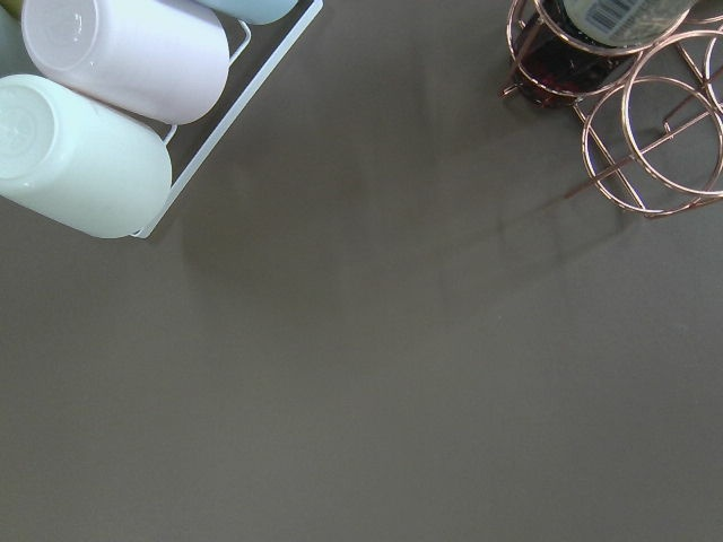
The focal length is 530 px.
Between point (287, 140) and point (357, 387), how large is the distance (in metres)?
0.193

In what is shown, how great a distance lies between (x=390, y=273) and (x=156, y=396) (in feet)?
0.649

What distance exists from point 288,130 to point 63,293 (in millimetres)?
212

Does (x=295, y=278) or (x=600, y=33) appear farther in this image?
(x=295, y=278)

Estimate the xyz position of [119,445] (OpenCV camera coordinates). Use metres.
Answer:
(-0.182, 0.129, 0.394)

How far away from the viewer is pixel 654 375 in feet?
1.229

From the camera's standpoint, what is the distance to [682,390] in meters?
0.373

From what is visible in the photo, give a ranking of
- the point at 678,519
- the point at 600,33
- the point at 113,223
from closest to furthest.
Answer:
the point at 600,33, the point at 113,223, the point at 678,519

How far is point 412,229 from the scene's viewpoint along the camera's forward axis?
0.389 m

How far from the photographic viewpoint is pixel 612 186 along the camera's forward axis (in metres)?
0.382

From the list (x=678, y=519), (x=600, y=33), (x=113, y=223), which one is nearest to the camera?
(x=600, y=33)

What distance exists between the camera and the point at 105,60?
0.248 meters

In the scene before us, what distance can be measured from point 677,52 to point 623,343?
21.8 cm

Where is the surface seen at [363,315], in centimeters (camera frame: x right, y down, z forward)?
(0.1, 3.1, 38.8)

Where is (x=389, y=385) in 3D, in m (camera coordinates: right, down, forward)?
(0.020, 0.082, 0.385)

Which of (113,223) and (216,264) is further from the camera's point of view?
(216,264)

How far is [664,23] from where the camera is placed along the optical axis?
0.841ft

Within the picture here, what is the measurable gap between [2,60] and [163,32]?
0.338 feet

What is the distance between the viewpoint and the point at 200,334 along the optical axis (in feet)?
1.294

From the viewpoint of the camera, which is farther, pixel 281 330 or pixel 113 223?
pixel 281 330

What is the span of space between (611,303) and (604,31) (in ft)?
0.626

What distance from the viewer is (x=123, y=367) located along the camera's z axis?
39.6 cm

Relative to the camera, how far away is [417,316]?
1.267 feet
